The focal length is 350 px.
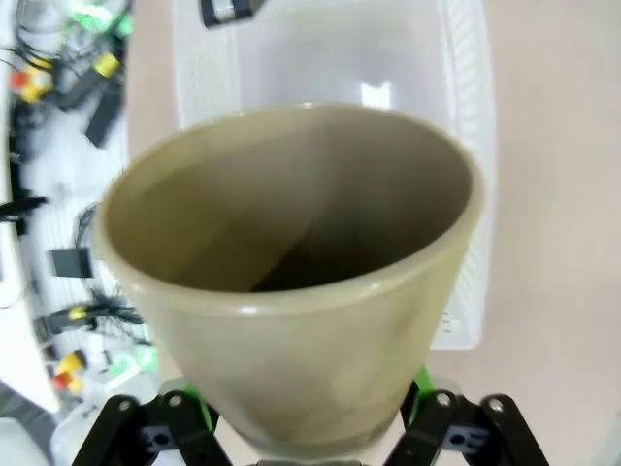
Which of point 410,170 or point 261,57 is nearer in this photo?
point 410,170

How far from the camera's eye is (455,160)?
8.2cm

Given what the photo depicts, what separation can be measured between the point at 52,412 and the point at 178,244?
41.00 inches

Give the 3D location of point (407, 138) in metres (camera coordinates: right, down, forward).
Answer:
(0.028, -0.032, 0.099)

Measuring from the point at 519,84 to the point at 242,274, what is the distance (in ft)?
0.900

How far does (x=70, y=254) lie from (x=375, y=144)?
719 mm

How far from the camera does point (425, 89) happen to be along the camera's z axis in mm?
267

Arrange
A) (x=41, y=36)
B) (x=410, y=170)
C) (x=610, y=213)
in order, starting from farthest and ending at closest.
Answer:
1. (x=41, y=36)
2. (x=610, y=213)
3. (x=410, y=170)

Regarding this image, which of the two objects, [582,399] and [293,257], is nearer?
[293,257]

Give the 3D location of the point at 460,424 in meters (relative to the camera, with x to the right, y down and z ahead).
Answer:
(0.042, 0.051, 0.085)

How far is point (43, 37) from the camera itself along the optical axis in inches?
16.26

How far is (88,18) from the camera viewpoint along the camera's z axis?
1.426ft

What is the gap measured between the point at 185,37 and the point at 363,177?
0.199 m

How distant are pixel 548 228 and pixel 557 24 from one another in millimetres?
190

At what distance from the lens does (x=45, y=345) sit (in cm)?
69.4

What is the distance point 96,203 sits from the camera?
1.856ft

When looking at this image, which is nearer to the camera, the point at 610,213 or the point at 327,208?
the point at 327,208

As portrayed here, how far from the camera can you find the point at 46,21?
387mm

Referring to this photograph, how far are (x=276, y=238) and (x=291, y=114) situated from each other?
4.7cm

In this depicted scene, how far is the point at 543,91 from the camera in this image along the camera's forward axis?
0.238 metres

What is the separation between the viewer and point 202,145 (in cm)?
10.6

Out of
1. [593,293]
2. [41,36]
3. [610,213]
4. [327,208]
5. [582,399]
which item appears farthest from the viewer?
[41,36]

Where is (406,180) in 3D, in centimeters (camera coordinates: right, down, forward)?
(2.9, -2.0, 10.6)
